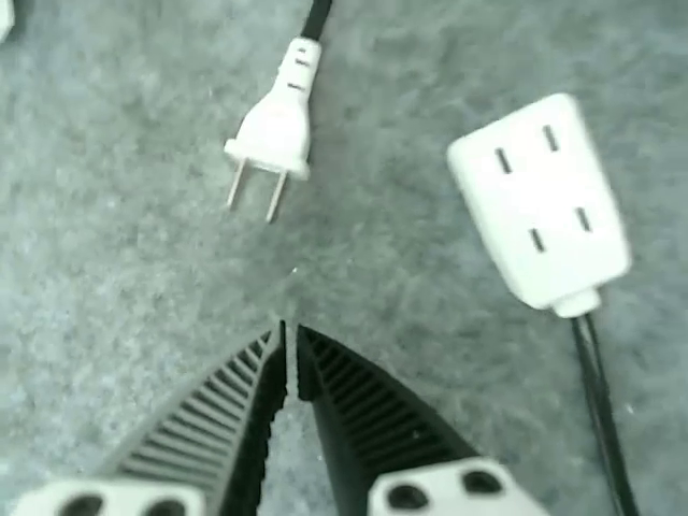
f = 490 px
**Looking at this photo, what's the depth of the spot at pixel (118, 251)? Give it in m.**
0.143

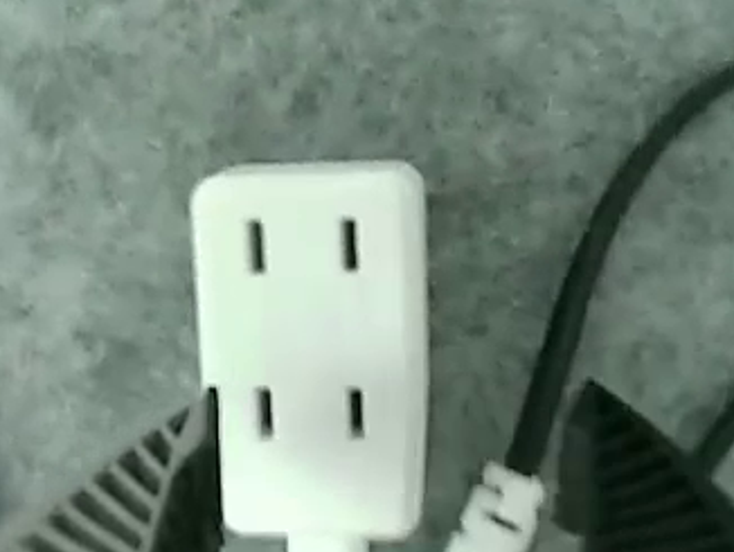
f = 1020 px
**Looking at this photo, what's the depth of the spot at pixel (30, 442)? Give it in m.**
0.158

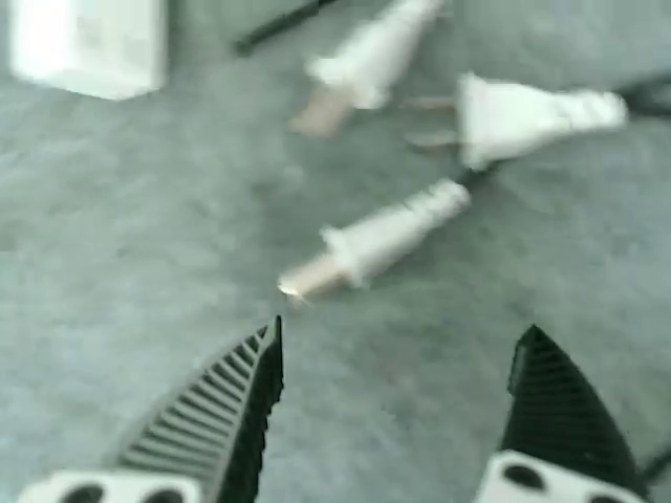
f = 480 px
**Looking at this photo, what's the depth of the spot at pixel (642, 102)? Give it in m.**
0.117

